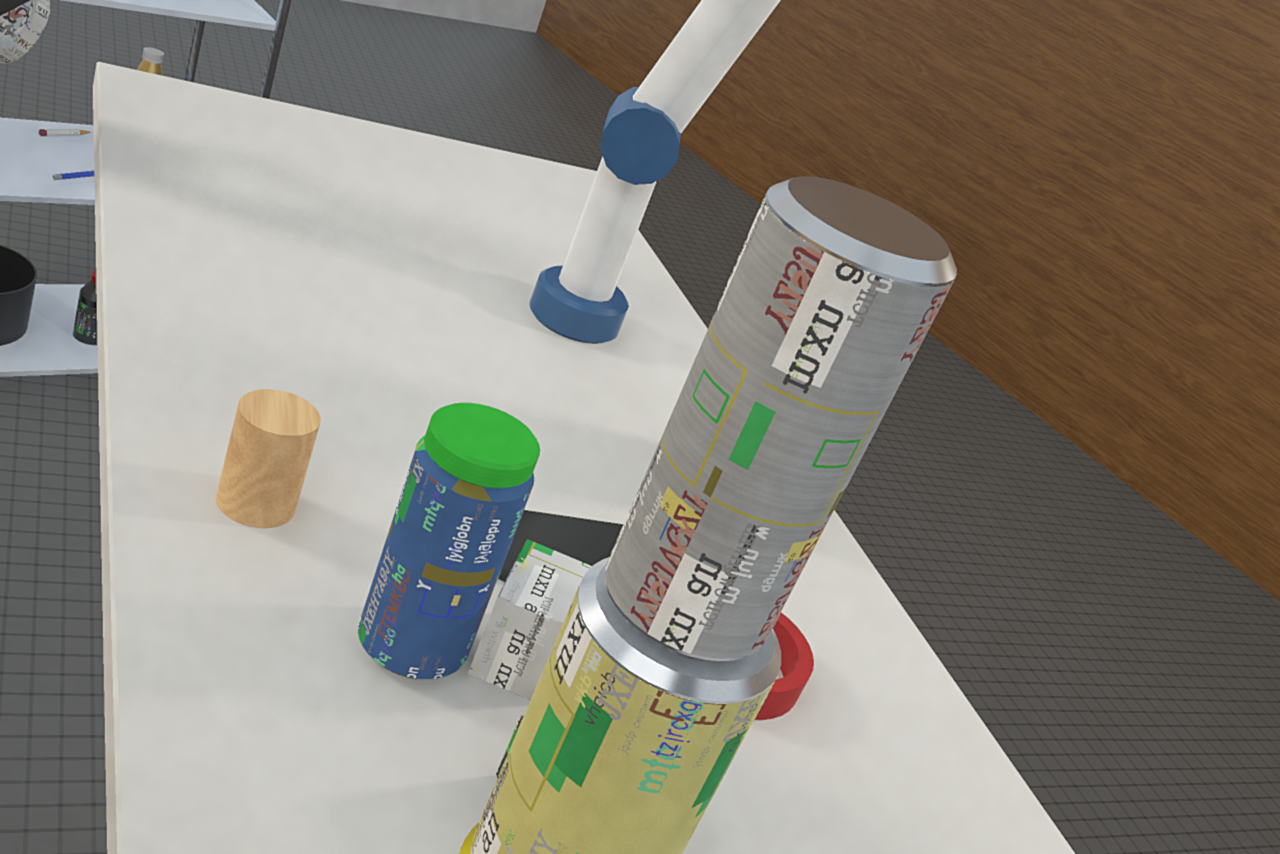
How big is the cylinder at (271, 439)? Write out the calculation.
Real span ≈ 8.3 cm
Opposite edges: (250, 526), (284, 391)
Apparent span = √((284 - 250)² + (526 - 391)²) = 139 px
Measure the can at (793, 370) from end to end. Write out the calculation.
Real span ≈ 13.9 cm
Opposite edges: (656, 644), (880, 197)
Apparent span = √((880 - 656)² + (644 - 197)²) = 500 px
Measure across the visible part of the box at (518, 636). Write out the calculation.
Real span ≈ 8.3 cm
Opposite edges: (496, 685), (558, 552)
Apparent span = √((558 - 496)² + (685 - 552)²) = 147 px
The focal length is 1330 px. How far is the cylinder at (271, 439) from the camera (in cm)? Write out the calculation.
Depth = focal length · real span / apparent span = 1330 · 8.3 / 139 = 79.4 cm
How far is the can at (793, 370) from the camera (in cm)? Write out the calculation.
Depth = focal length · real span / apparent span = 1330 · 13.9 / 500 = 37.0 cm
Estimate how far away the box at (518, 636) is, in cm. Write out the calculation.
Depth = focal length · real span / apparent span = 1330 · 8.3 / 147 = 75.1 cm
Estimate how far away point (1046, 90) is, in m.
3.241
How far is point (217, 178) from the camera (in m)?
1.172
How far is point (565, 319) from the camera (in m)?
1.138
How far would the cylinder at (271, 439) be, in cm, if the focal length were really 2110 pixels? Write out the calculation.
Depth = focal length · real span / apparent span = 2110 · 8.3 / 139 = 126.0 cm
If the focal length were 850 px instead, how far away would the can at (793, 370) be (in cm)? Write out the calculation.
Depth = focal length · real span / apparent span = 850 · 13.9 / 500 = 23.6 cm
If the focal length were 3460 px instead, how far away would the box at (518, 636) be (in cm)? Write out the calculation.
Depth = focal length · real span / apparent span = 3460 · 8.3 / 147 = 195.4 cm
